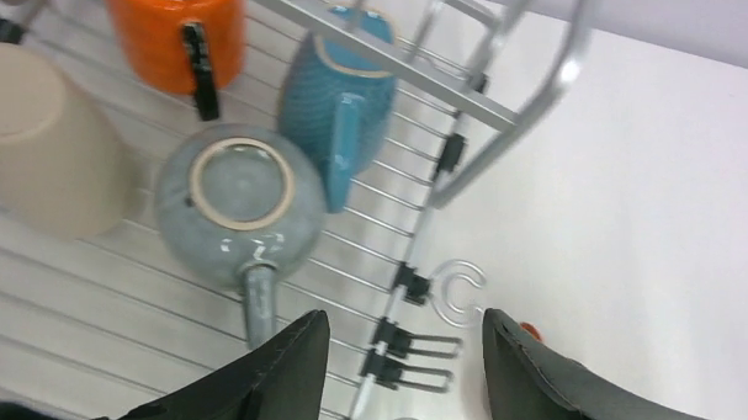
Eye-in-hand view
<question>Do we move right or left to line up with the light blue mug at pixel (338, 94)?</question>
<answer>Left.</answer>
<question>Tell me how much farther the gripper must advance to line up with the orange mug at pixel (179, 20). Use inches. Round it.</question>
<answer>8 in.</answer>
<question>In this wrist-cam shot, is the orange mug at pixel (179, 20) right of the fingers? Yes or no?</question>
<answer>No.</answer>
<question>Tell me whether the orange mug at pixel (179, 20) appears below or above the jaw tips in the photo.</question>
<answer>Above.</answer>
